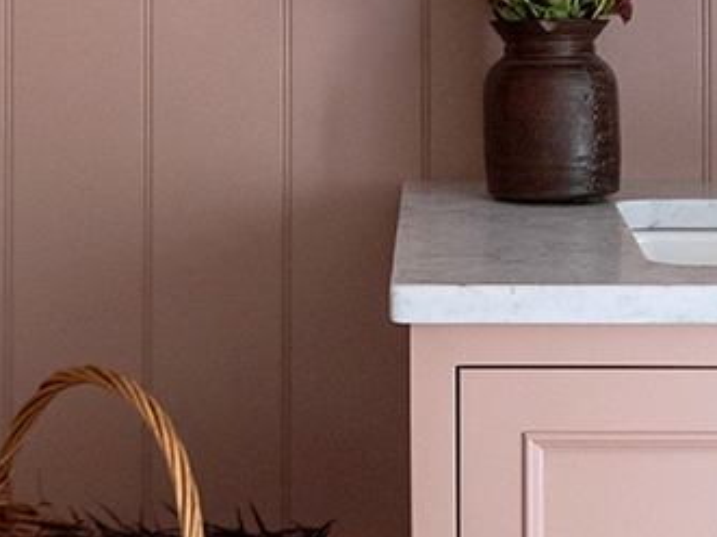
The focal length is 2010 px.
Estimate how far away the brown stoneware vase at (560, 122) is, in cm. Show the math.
Opposite edges: (551, 22), (551, 203)
Real size ≈ 17.5 cm
Size in the image = 203 - 22 = 181 px
Distance from the camera = focal length * real size / size in the image = 2010 * 17.5 / 181 = 194.3 cm
